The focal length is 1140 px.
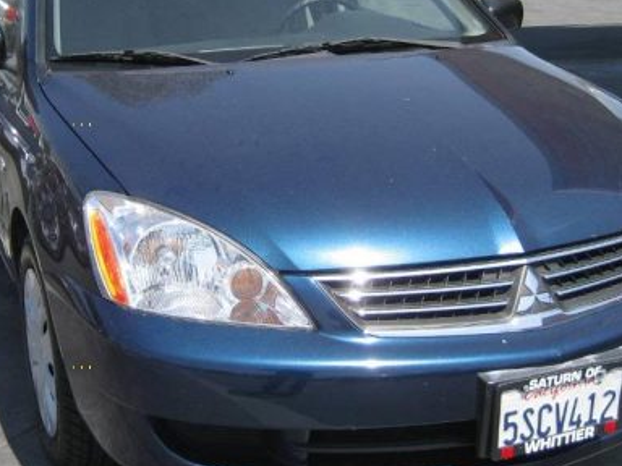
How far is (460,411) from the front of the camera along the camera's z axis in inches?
102

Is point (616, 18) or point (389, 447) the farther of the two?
point (616, 18)

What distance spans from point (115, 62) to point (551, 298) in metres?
1.64

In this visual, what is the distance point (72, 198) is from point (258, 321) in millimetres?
642

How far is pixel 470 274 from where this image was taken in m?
2.66

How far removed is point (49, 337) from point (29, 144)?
0.58 m

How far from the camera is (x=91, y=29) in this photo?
3.73m

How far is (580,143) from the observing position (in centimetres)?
314

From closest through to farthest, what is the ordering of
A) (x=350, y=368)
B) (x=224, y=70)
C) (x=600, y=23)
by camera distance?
(x=350, y=368), (x=224, y=70), (x=600, y=23)

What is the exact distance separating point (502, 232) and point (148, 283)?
0.85m

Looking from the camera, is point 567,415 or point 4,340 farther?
point 4,340

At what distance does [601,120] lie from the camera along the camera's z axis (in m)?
3.35

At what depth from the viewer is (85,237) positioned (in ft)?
9.13

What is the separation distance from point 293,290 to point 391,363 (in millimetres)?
274

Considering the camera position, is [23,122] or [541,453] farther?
[23,122]

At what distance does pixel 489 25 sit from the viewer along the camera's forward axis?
13.7ft

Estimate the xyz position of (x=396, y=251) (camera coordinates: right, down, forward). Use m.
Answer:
(0.20, 0.04, 2.62)

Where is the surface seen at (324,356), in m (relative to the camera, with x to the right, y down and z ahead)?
(0.03, 0.27, 2.53)

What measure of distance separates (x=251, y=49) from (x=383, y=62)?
437mm

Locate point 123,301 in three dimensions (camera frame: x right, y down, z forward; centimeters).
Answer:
(-44, 16, 266)

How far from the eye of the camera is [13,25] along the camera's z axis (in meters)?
3.84

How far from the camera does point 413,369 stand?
253 centimetres

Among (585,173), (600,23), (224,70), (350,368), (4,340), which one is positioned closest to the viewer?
(350,368)
